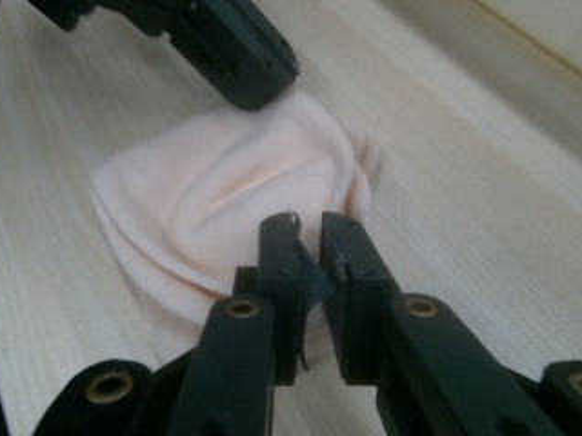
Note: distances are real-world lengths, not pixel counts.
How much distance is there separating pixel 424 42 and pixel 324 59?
4.3cm

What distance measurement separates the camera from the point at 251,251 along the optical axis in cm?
10.5

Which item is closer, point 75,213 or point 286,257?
point 286,257

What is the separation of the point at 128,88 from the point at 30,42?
0.074 m

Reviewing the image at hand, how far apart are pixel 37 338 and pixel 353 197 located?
117 mm

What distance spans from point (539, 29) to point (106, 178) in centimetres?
17.0

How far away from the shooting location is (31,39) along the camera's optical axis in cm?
20.2

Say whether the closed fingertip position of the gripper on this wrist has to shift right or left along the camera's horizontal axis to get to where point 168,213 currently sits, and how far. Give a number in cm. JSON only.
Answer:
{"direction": "left", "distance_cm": 4.2}

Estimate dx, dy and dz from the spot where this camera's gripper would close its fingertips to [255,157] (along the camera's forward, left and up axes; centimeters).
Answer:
(0.4, 1.3, 2.5)

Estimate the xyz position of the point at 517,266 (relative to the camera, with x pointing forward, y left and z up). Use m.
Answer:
(0.128, -0.071, -0.015)

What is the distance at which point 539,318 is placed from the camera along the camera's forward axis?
0.395ft

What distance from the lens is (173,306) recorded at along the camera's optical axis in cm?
10.9

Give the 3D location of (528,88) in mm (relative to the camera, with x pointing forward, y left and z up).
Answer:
(156, -91, 50)

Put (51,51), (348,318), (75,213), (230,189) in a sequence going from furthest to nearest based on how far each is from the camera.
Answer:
(51,51) → (75,213) → (230,189) → (348,318)

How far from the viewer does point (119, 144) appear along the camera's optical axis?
0.543 feet

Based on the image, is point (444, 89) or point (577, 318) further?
point (444, 89)

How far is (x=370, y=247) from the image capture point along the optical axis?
0.266 feet

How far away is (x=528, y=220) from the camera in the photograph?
0.439 ft

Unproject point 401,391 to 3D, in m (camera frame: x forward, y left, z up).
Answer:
(0.062, -0.017, -0.027)

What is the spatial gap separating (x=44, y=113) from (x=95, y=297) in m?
0.099

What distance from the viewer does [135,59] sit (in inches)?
7.37

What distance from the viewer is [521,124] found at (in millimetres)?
150

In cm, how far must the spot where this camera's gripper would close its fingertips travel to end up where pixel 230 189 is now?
2.5

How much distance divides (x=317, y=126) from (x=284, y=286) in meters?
0.062

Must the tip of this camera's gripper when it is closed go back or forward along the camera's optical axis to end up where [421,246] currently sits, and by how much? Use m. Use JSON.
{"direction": "forward", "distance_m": 0.021}

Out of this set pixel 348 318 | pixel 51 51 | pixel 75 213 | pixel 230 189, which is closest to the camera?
pixel 348 318
